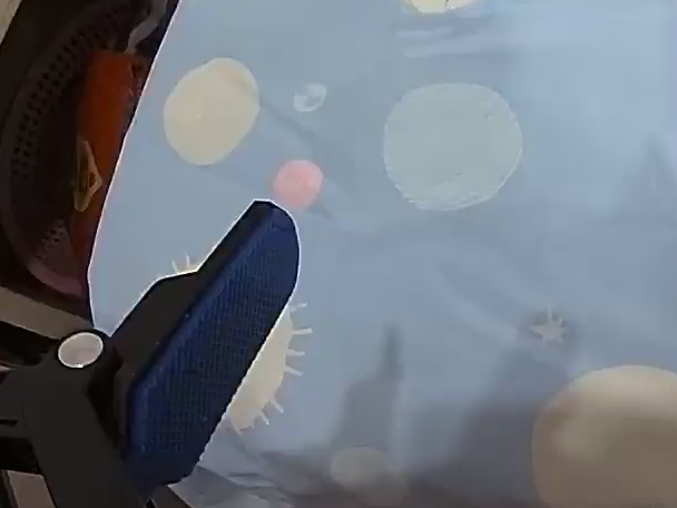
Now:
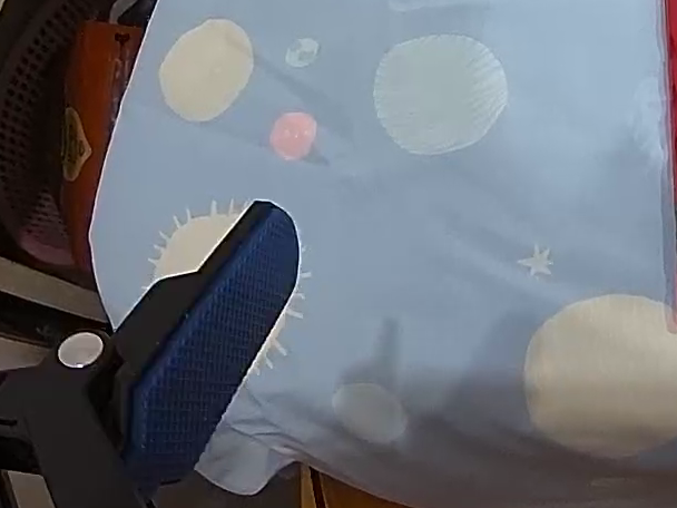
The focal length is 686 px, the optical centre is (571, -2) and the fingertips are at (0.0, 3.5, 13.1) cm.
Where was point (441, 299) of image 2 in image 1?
[445, 358]
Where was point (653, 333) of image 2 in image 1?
[670, 407]
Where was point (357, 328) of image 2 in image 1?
[358, 387]
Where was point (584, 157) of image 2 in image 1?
[603, 216]
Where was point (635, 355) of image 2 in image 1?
[650, 429]
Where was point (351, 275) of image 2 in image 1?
[352, 331]
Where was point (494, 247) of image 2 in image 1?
[504, 310]
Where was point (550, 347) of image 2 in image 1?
[560, 418]
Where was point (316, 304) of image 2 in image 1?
[314, 362]
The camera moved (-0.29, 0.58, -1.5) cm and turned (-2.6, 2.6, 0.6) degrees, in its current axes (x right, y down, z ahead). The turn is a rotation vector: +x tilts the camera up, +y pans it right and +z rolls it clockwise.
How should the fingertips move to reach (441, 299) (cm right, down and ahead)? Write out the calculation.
Match in image 1: (445, 358)
Lens distortion: too large to triangulate
Depth ~ 19.9 cm
Right of the camera ~ -4.1 cm
Down from the camera ~ 9.5 cm
Offset = (right, down, depth) - fingertips = (-4.1, 9.5, 19.9) - (0.0, 3.5, 13.1) = (-4.1, 6.0, 6.8) cm
Between the fingers? no
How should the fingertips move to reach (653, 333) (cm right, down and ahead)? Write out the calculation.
Match in image 1: (670, 407)
Lens distortion: too large to triangulate
Depth ~ 18.7 cm
Right of the camera ~ 2.4 cm
Down from the camera ~ 10.0 cm
Offset = (right, down, depth) - fingertips = (2.4, 10.0, 18.7) - (0.0, 3.5, 13.1) = (2.4, 6.5, 5.6) cm
Between the fingers? no
